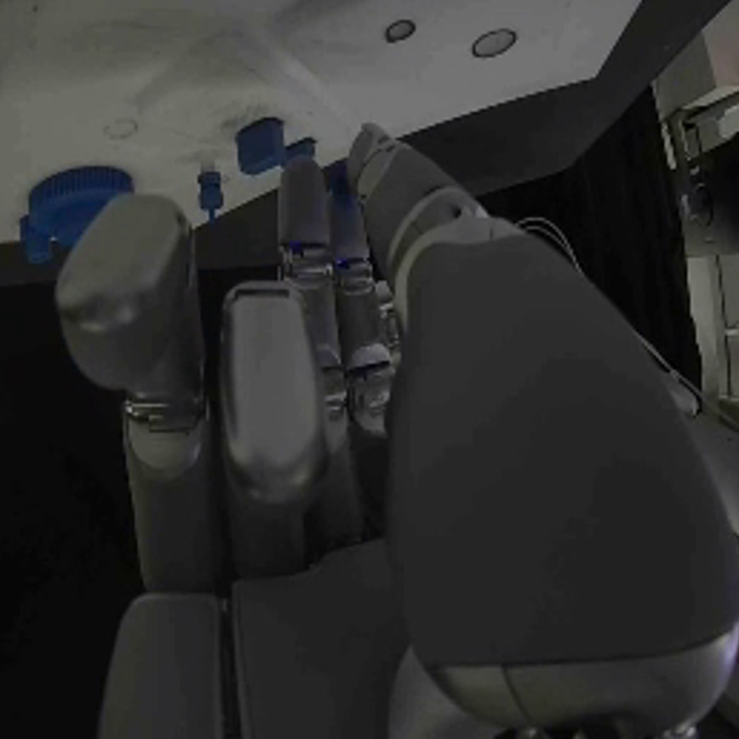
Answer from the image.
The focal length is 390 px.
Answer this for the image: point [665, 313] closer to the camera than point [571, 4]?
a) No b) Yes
a)
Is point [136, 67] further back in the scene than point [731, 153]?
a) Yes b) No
b)
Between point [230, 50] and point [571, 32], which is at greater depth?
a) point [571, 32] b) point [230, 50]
a)
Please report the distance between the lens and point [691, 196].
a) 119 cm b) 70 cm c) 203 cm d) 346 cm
a)
